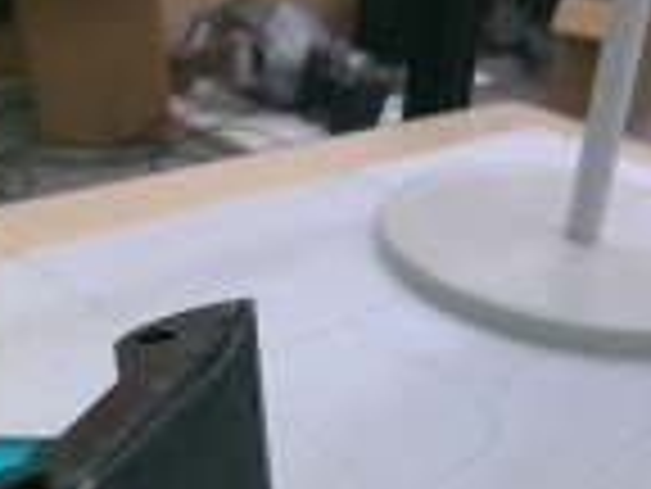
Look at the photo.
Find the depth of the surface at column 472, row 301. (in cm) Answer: Depth: 43.0 cm.
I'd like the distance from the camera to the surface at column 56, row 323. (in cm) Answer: 40.8 cm or so.
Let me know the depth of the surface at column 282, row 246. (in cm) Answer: About 48.7 cm from the camera.
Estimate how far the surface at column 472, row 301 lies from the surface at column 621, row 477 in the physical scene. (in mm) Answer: Straight line: 121 mm.
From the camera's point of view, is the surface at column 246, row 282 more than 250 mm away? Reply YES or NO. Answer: YES.
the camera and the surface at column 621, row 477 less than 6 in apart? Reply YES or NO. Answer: NO.
